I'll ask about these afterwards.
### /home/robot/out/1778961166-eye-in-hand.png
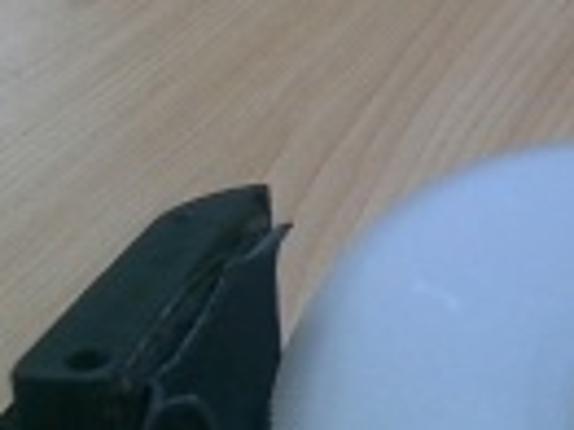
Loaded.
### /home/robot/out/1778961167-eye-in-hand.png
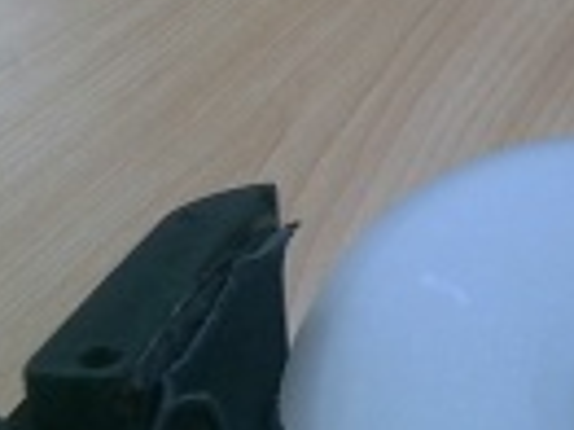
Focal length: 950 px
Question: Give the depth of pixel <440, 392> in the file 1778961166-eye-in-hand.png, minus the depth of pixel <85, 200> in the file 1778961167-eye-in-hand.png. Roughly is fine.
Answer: -17 centimeters

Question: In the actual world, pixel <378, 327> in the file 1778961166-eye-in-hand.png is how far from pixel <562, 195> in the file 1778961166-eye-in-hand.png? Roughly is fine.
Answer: 3 centimeters

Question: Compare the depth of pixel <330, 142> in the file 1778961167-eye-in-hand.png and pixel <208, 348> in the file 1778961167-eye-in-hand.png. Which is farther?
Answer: pixel <330, 142> in the file 1778961167-eye-in-hand.png

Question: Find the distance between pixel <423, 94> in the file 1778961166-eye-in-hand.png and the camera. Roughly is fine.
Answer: 29 centimeters

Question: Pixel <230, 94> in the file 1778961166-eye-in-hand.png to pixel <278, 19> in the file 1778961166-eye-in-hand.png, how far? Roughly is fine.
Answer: 4 centimeters

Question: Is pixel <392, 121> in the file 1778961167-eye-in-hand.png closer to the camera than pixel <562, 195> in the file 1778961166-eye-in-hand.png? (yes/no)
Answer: no

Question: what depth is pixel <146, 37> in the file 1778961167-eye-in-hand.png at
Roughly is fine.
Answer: 31 centimeters

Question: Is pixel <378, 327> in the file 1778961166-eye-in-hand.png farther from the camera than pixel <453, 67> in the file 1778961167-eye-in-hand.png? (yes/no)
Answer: no

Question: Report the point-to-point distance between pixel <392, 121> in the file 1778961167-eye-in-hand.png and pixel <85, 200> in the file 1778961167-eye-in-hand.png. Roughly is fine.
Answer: 9 centimeters

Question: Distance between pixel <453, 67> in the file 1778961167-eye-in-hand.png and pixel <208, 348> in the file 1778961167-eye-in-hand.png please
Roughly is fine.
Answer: 24 centimeters

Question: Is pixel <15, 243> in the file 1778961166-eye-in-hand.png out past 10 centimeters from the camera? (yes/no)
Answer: yes

